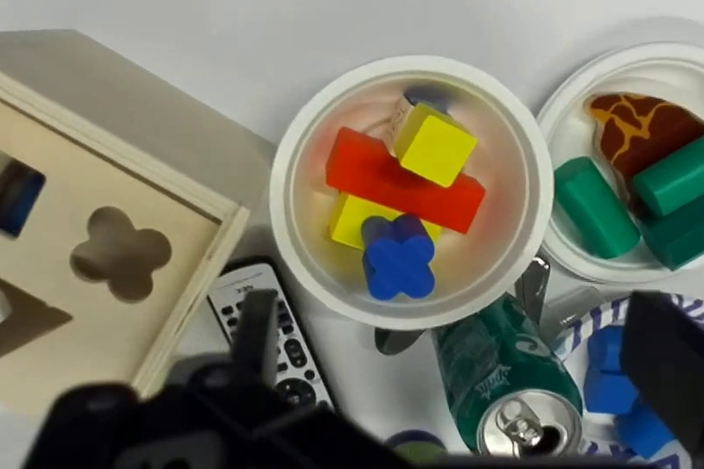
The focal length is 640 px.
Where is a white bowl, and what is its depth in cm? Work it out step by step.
Position in the image: (481, 262)
Opposite edges: (279, 148), (542, 236)
Size in the image = √((542 - 279)² + (236 - 148)²) = 277 px
Real size ≈ 15.2 cm
Depth = focal length · real size / size in the image = 640 · 15.2 / 277 = 35.1 cm
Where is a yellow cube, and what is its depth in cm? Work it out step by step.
Position in the image: (433, 143)
Opposite edges: (398, 126), (464, 163)
Size in the image = √((464 - 398)² + (163 - 126)²) = 76 px
Real size ≈ 4.2 cm
Depth = focal length · real size / size in the image = 640 · 4.2 / 76 = 35.4 cm
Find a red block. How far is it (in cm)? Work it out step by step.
Position in the image: (367, 174)
Opposite edges: (331, 154), (477, 210)
Size in the image = √((477 - 331)² + (210 - 154)²) = 156 px
Real size ≈ 9.1 cm
Depth = focal length · real size / size in the image = 640 · 9.1 / 156 = 37.3 cm
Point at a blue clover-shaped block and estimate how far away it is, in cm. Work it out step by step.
Position in the image: (398, 255)
Opposite edges: (362, 258), (432, 256)
Size in the image = √((432 - 362)² + (258 - 256)²) = 70 px
Real size ≈ 3.7 cm
Depth = focal length · real size / size in the image = 640 · 3.7 / 70 = 33.8 cm
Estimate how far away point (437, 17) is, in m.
0.38
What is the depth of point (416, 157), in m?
0.33
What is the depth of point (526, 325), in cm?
37.3
